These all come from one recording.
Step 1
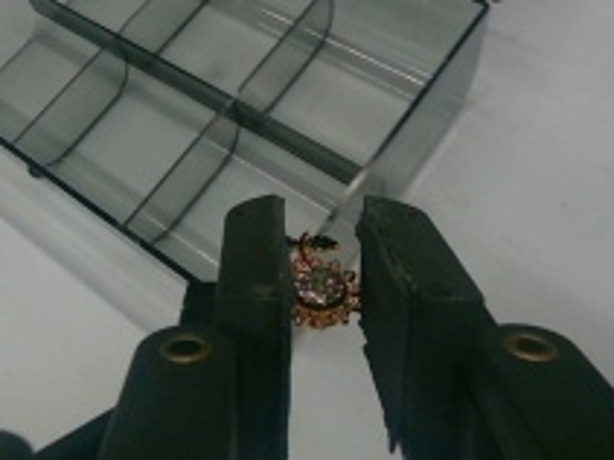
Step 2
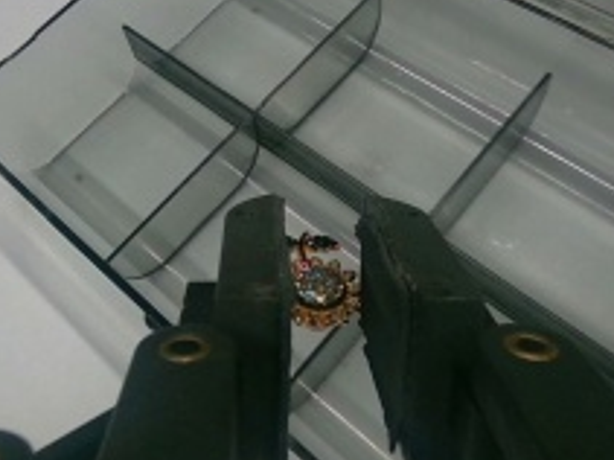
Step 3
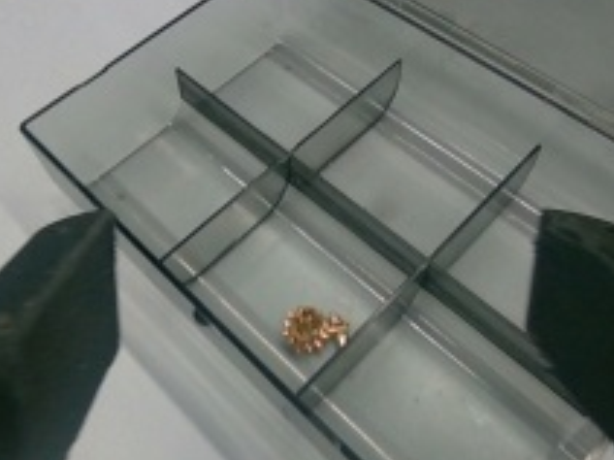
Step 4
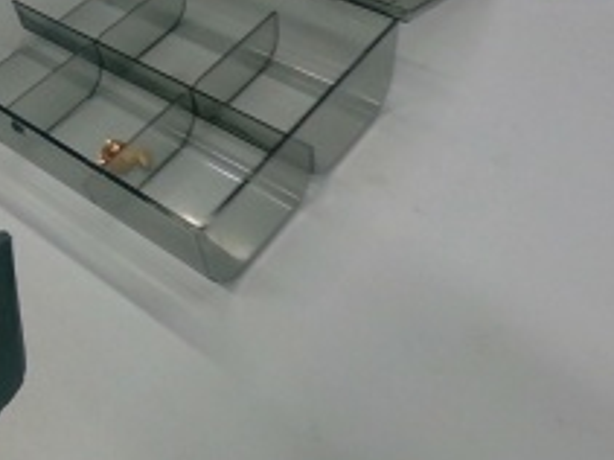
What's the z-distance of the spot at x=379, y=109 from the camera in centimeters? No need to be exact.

28

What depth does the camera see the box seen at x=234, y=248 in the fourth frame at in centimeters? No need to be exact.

23

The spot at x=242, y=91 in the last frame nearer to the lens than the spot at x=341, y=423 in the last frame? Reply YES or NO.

NO.

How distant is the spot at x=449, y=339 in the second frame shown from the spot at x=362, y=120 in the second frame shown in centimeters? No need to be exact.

13

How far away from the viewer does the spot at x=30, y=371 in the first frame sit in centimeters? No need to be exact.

21

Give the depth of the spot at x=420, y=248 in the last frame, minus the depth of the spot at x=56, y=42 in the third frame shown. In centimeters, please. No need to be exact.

-4

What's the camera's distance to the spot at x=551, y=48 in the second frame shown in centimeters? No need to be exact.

17

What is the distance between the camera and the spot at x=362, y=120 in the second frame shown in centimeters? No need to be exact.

20

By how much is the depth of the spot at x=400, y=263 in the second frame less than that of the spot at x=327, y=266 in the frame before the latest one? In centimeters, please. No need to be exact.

13

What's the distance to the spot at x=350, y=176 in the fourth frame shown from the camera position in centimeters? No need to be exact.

26

